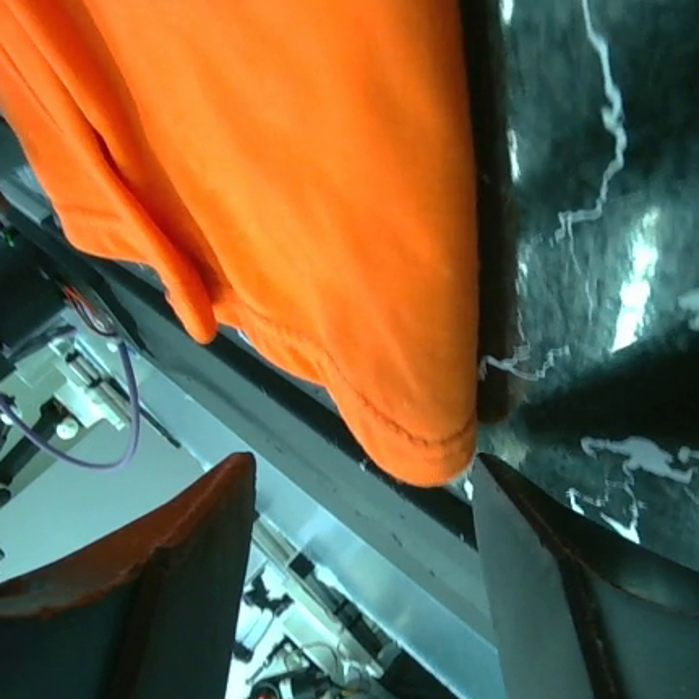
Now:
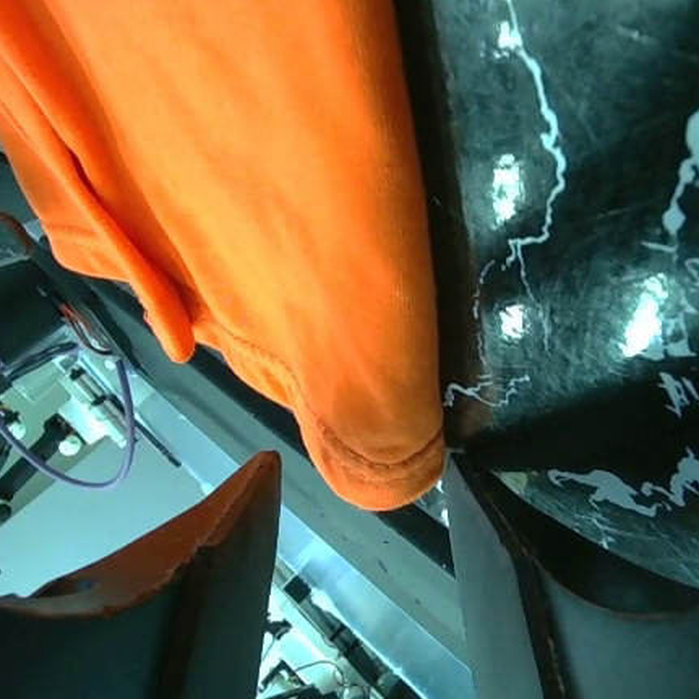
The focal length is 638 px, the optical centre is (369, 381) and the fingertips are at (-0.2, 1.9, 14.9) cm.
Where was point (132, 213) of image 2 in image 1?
[156, 194]
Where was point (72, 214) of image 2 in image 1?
[91, 197]
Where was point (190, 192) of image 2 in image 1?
[218, 171]
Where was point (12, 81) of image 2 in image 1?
[39, 63]
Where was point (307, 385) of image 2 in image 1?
[342, 361]
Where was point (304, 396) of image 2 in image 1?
[339, 371]
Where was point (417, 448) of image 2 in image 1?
[455, 425]
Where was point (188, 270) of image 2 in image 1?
[213, 250]
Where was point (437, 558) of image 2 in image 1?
[454, 529]
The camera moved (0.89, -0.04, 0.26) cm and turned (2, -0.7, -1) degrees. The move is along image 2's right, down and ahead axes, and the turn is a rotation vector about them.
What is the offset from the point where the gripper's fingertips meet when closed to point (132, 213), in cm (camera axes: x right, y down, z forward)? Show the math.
In image 1: (156, 194)
Lens distortion: small
Without the rotation = (156, 194) rotated by (-2, 0.7, 1) degrees = (170, 215)
Shift in x = 170 - 132 = 38 px
Pixels from centre = 170 - 369 = -199 px
Depth = (focal length * move right - pixels from centre * move ahead) / shift = (638 * 0.89 - (-199) * 0.26) / 38 = (567.82 - (-51.74)) / 38 = 619.56 / 38 = 16.3 cm
Right of the camera = (x - centre x) * depth / focal length = (132 - 369) * 16.3 / 638 = -6.1 cm
Down from the camera = (y - centre y) * depth / focal length = (213 - 381) * 16.3 / 638 = -4.3 cm
From the fingertips = (right, down, depth) - fingertips = (-6.1, -4.3, 16.3) - (-0.2, 1.9, 14.9) = (-5.9, -6.2, 1.4) cm
If I closed now, would that point be between the fingertips? no
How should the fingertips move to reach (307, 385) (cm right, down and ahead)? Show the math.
In image 1: (342, 361)
Lens distortion: small
Without the rotation = (342, 361) rotated by (-2, 0.7, 1) degrees = (350, 383)
Shift in x = 350 - 307 = 43 px
Pixels from centre = 350 - 369 = -19 px
Depth = (focal length * move right - pixels from centre * move ahead) / shift = (638 * 0.89 - (-19) * 0.26) / 43 = (567.82 - (-4.94)) / 43 = 572.76 / 43 = 13.3 cm
Right of the camera = (x - centre x) * depth / focal length = (307 - 369) * 13.3 / 638 = -1.3 cm
Down from the camera = (y - centre y) * depth / focal length = (385 - 381) * 13.3 / 638 = 0.1 cm
From the fingertips = (right, down, depth) - fingertips = (-1.3, 0.1, 13.3) - (-0.2, 1.9, 14.9) = (-1.1, -1.8, -1.6) cm
If I closed now, would that point be between the fingertips? no
